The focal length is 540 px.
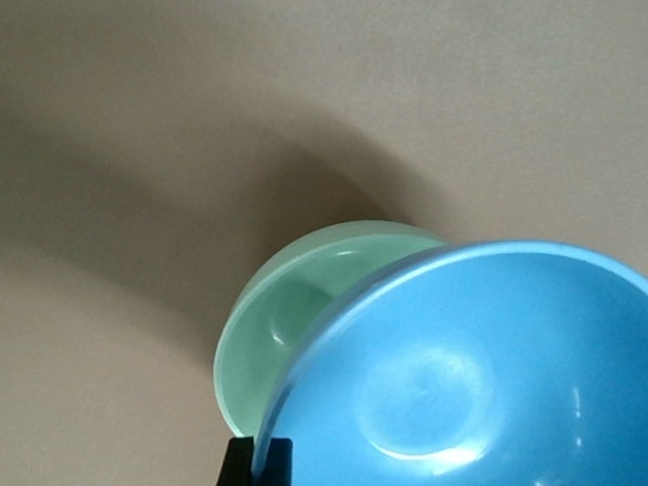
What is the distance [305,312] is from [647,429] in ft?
0.464

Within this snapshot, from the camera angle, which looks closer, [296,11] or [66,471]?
[296,11]

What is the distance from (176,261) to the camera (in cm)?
25.7

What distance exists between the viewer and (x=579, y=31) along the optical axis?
23.7 cm

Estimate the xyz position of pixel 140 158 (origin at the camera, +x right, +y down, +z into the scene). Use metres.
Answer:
(-0.080, -0.037, 0.233)

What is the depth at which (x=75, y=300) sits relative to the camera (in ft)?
0.847

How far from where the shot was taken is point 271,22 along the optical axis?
0.217 metres

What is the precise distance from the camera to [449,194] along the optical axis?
10.33 inches

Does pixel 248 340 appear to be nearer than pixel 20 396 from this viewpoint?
Yes

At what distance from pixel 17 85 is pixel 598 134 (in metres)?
0.256

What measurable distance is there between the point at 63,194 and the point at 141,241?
0.040 metres

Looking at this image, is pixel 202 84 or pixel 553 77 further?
pixel 553 77

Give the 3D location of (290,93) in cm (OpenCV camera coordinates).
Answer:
(-1.4, -6.3, 23.1)

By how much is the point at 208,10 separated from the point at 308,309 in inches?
5.30

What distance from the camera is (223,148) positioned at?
236 millimetres

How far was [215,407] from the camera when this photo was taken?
11.84 inches

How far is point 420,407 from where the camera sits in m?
0.187

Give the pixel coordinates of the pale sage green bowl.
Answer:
(298,320)
